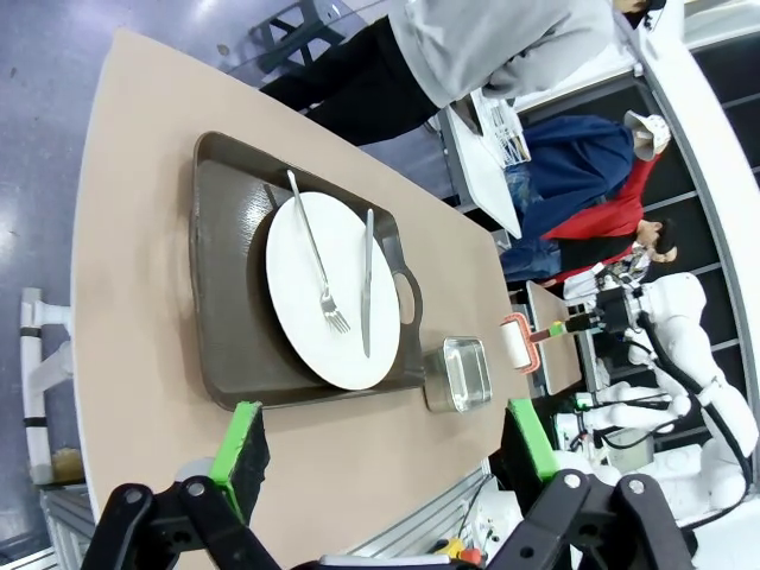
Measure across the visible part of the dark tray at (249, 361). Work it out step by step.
Physical size ≈ 27.9 cm
Edges: (293, 167), (318, 401)
Size in pixels = √((318 − 293)² + (401 − 167)²) = 235 px
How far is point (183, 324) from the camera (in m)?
0.361
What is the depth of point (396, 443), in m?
0.582
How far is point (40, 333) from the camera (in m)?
0.883
